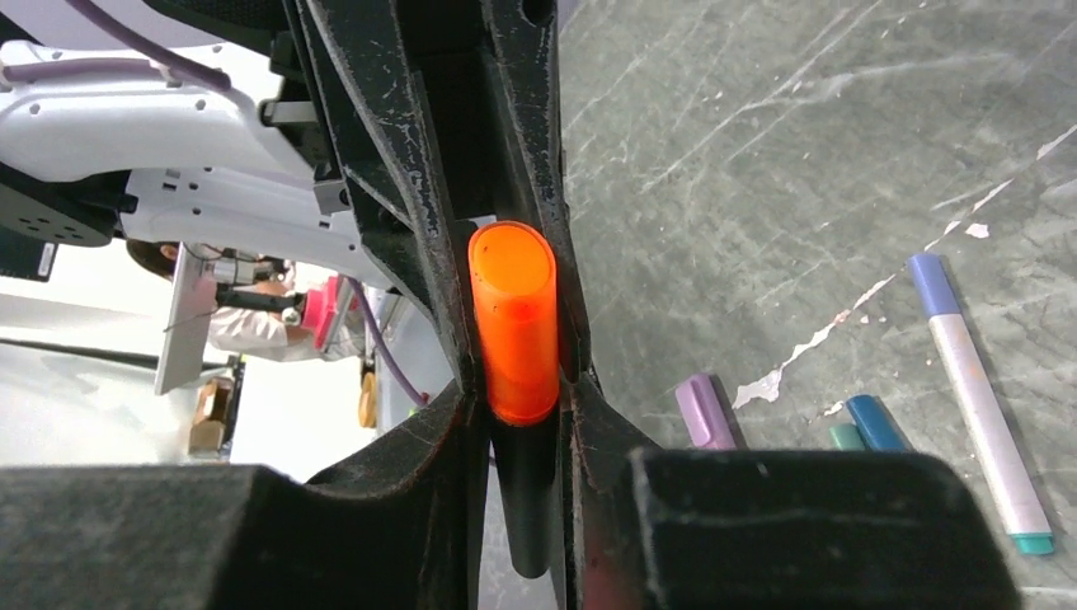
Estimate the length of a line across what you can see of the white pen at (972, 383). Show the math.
Physical size ~ 12.2 cm
Edges: (923, 253), (1037, 554)
Size in pixels = sqrt((1037 - 923)**2 + (554 - 253)**2) = 322 px
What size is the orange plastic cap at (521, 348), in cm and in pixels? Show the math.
Physical size ~ 4.1 cm
Edges: (507, 222), (530, 424)
Size in pixels = sqrt((530 - 507)**2 + (424 - 222)**2) = 203 px
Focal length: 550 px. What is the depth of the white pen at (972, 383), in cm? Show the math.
Depth = focal length * physical size / size in pixels = 550 * 12.2 / 322 = 20.8 cm
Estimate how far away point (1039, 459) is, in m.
0.204
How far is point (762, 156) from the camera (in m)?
0.348
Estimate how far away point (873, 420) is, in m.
0.251
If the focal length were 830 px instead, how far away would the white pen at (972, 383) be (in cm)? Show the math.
Depth = focal length * physical size / size in pixels = 830 * 12.2 / 322 = 31.4 cm
